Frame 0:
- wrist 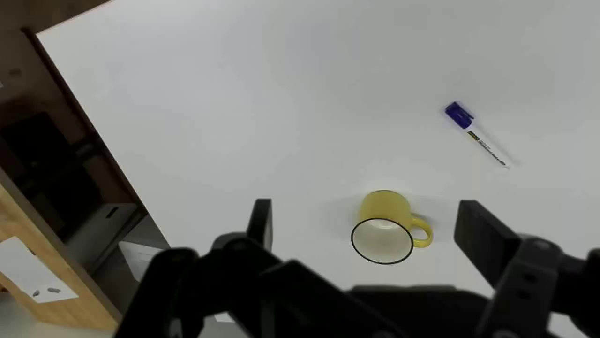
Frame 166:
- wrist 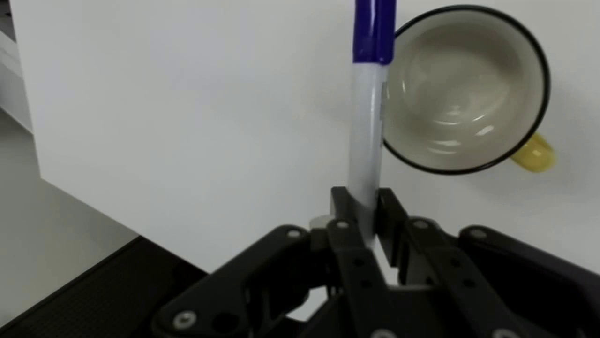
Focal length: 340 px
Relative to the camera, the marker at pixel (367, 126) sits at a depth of 6 inches.
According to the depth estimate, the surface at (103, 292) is 27 inches from the camera.
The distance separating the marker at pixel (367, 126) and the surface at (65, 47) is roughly 19 inches.
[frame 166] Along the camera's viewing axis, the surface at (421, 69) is 11 inches out.
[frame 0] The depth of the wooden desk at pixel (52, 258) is 46 inches.
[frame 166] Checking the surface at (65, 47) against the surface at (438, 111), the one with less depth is the surface at (438, 111).
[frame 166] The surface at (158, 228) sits 21 inches from the camera.
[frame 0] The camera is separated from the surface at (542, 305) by 3 inches.
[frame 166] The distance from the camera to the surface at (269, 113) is 14 inches.
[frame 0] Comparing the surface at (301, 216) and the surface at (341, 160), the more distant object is the surface at (301, 216).
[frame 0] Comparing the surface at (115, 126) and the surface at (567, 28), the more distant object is the surface at (115, 126).
